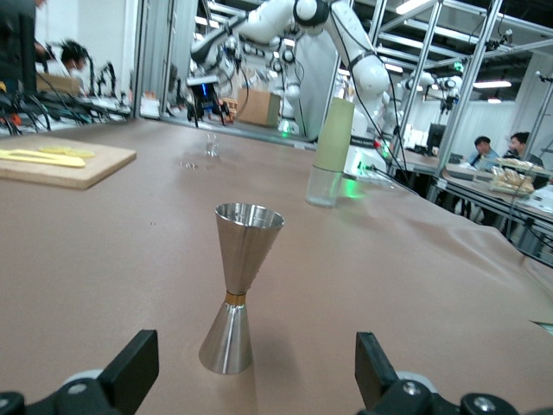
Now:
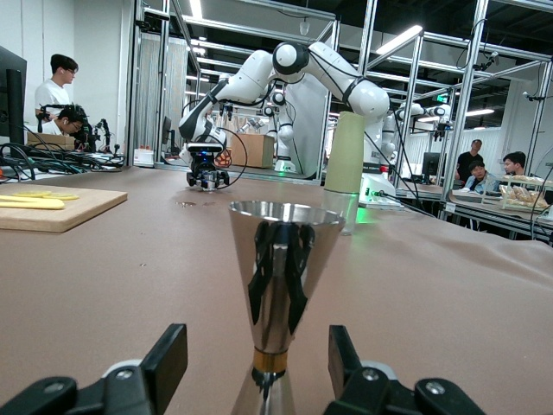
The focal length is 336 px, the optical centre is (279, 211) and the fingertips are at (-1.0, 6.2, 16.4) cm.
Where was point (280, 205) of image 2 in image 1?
[248, 206]
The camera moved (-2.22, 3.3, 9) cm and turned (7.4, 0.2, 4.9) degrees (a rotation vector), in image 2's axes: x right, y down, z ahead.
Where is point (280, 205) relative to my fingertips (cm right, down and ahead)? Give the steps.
Match in image 1: (248, 206)
Lens distortion: small
Without the rotation = (248, 206) rotated by (-7.4, -0.2, -4.9) degrees = (248, 252)
Shift in y = 252 - 205 = 47 px
Pixels from centre = 252 - 211 = 41 px
Depth = (focal length · move down - pixels from centre · move ahead) / shift = (336 · 3.3 - 41 · 9) / 47 = (1108.8 - 369) / 47 = 739.8 / 47 = 15.7 cm
Right of the camera = (x - centre x) · depth / focal length = (280 - 279) · 15.7 / 336 = 0.0 cm
Down from the camera = (y - centre y) · depth / focal length = (205 - 211) · 15.7 / 336 = -0.3 cm
Offset = (right, down, depth) - fingertips = (0.0, -0.3, 15.7) - (-1.0, 6.2, 16.4) = (1.0, -6.5, -0.7) cm
If I closed now, would that point be between the fingertips? no
